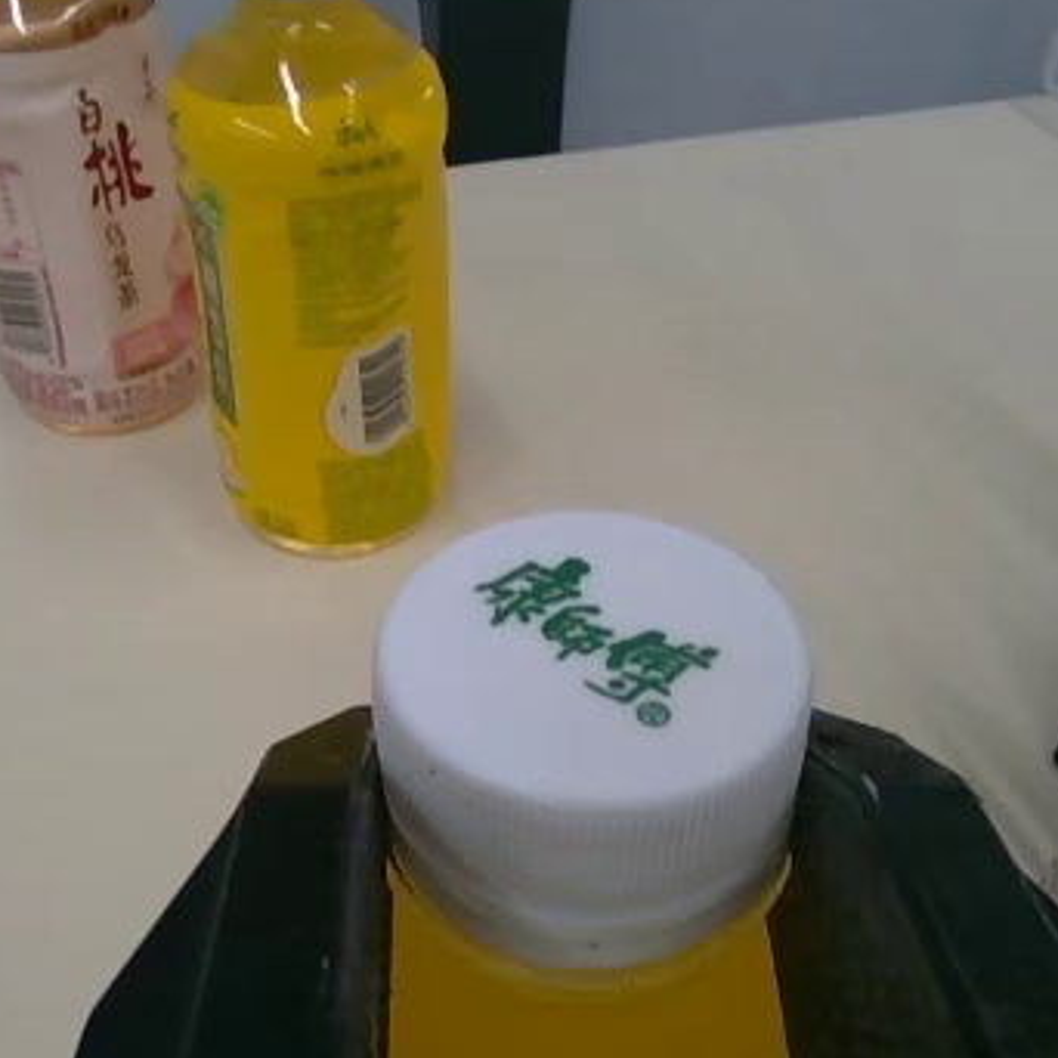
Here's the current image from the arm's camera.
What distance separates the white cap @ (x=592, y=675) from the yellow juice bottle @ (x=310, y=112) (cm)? Around 20.2 cm.
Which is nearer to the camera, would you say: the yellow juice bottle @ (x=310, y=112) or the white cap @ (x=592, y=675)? The white cap, it seems.
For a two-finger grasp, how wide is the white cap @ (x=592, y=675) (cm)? It measures about 2.8 cm.
